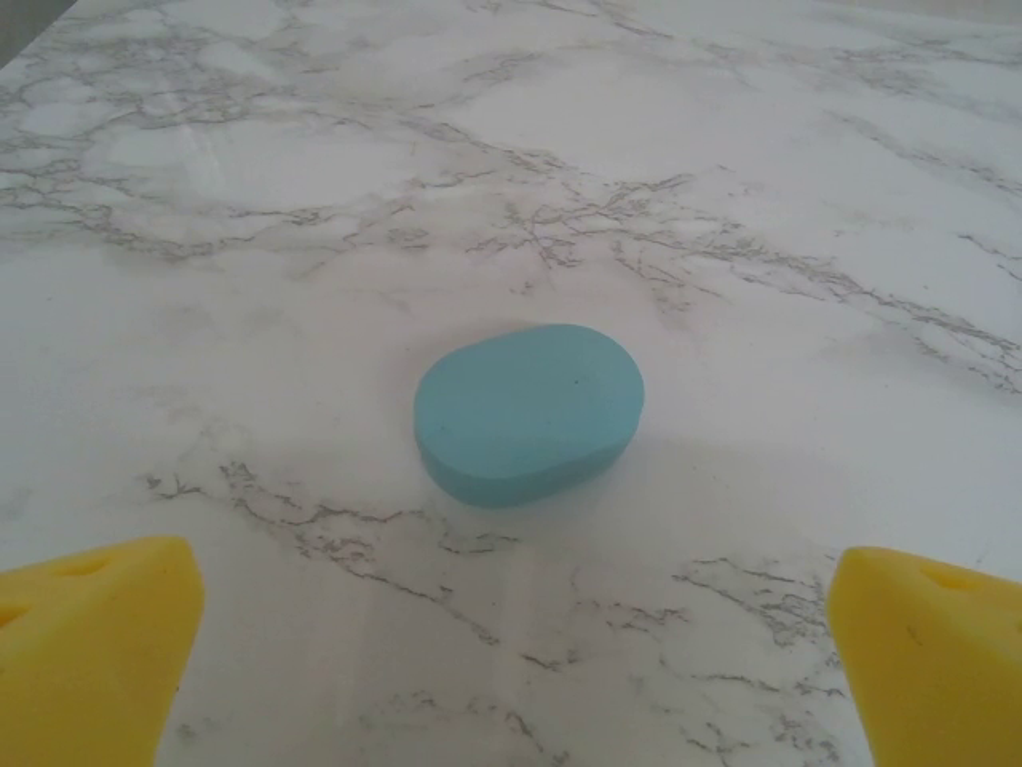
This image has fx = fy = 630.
From the camera, how far is the shut teal charging case in inches?
=> 6
I'm wondering whether the shut teal charging case is less wide than 4.4 inches. (Y/N)
=> Y.
